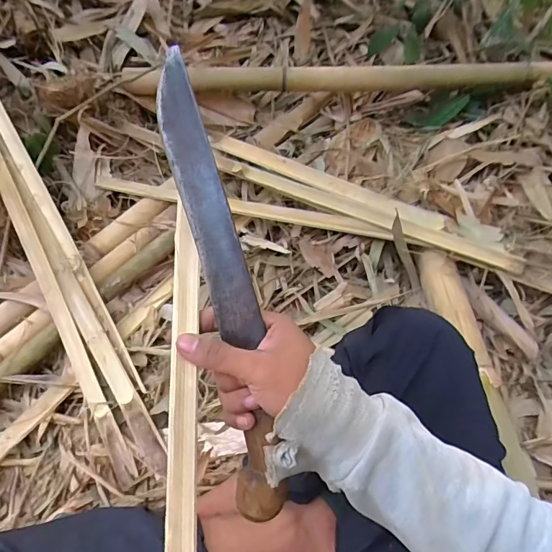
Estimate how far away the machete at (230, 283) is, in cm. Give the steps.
Opposite edges: (175, 44), (272, 518)
Physical size ≈ 36.4 cm
Apparent size = √((272 - 175)² + (518 - 44)²) = 484 px
Focal length ≈ 430 px
Distance = focal length · physical size / apparent size = 430 · 36.4 / 484 = 32.3 cm
